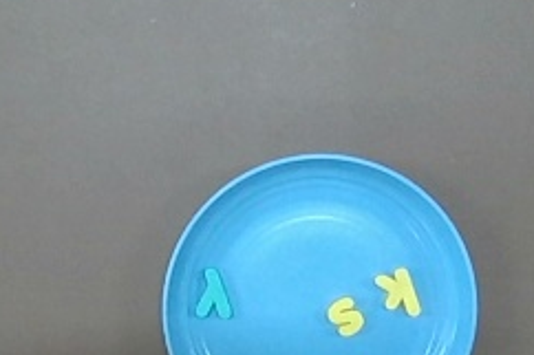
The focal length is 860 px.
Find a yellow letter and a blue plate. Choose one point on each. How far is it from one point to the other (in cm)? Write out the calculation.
Yellow letter: pixel (347, 318), depth ≈ 55.4 cm
Blue plate: pixel (318, 285), depth ≈ 55.4 cm
Difference in the image plane ≈ 2.8 cm
Depth difference = 55.4 - 55.4 = 0.0 cm
Straight-line distance = √(difference in the image plane² + depth difference²) = √(2.8² + 0.0²) = 2.8 cm
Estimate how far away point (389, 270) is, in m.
0.551
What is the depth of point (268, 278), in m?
0.553
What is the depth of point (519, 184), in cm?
54.9
